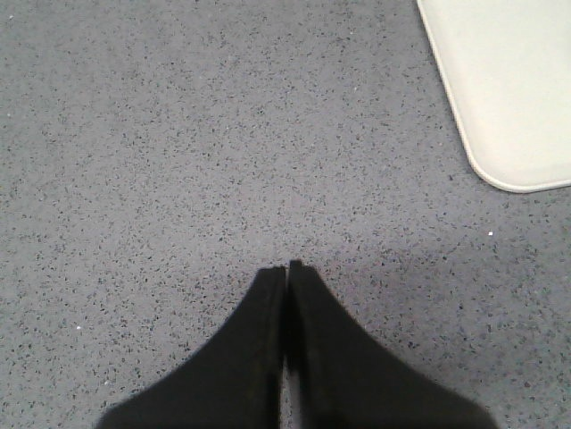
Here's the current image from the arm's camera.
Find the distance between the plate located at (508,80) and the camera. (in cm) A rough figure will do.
34 centimetres
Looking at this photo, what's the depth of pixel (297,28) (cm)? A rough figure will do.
41 centimetres
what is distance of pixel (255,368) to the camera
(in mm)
71 millimetres
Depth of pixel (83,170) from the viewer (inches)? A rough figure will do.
15 inches
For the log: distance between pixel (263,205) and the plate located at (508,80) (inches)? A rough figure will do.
8 inches
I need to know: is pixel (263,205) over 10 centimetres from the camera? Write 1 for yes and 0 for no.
1
